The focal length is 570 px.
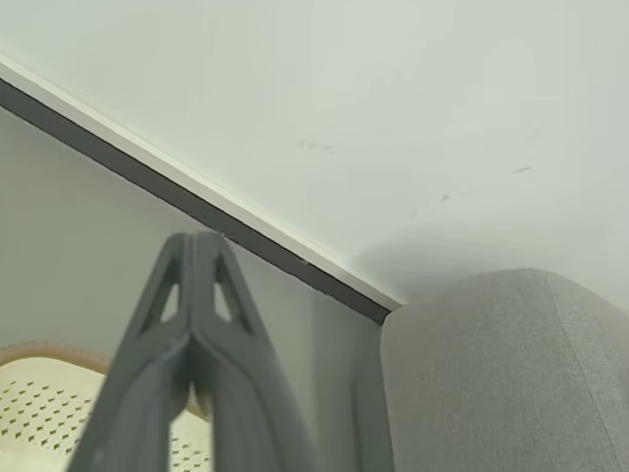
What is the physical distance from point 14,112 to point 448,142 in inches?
20.84

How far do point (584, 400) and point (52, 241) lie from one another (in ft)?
1.820

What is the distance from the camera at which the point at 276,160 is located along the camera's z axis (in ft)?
2.352

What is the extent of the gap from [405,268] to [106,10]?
554 millimetres

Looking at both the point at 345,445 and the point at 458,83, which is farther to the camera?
the point at 345,445

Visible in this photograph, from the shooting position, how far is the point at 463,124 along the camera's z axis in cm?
69.6

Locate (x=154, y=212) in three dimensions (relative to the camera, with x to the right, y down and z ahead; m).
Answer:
(-0.211, -0.029, 0.730)

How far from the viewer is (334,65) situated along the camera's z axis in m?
0.624

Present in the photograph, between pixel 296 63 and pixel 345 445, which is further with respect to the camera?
pixel 345 445

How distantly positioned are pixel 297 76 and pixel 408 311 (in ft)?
1.071

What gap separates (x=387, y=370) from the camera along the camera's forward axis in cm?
72.9

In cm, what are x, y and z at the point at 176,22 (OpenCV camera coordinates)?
(-14.3, -22.6, 57.0)

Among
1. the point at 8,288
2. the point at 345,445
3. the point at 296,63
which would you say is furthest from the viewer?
the point at 345,445

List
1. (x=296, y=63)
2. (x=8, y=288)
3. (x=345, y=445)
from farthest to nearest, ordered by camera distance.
1. (x=345, y=445)
2. (x=296, y=63)
3. (x=8, y=288)

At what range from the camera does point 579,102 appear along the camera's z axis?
0.685 metres

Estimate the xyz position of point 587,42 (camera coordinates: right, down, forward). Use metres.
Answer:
(0.275, -0.199, 0.629)

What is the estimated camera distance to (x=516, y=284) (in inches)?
27.34

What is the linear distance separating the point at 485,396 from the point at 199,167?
410 mm

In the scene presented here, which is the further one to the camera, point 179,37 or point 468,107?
point 468,107

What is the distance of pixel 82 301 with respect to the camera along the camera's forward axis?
587 millimetres

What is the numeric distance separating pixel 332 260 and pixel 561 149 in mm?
320

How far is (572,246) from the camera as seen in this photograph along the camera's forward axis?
860mm

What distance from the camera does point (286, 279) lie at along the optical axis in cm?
85.8
